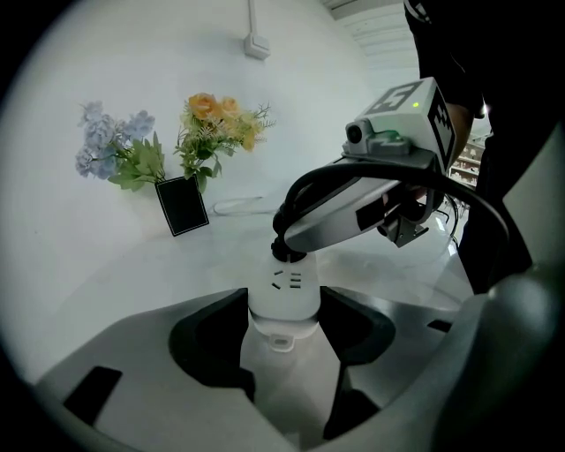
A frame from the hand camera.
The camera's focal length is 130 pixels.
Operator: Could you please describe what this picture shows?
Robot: A gripper's dark fingers hold a white power socket block on a white table while a second gripper device reaches in from the right with a black cord, and blue and orange flowers in a black container stand near the wall behind.
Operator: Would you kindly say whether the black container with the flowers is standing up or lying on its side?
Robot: It is standing upright, though it looks tilted because of the camera's angle.
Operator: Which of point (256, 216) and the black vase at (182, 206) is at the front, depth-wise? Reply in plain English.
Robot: The black vase at (182, 206) is closest.
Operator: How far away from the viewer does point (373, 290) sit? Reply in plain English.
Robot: About 0.130m.
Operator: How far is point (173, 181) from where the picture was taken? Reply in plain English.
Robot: Estimated at 0.219m.
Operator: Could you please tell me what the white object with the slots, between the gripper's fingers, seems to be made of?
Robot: It seems to be made of hard, smooth plastic.
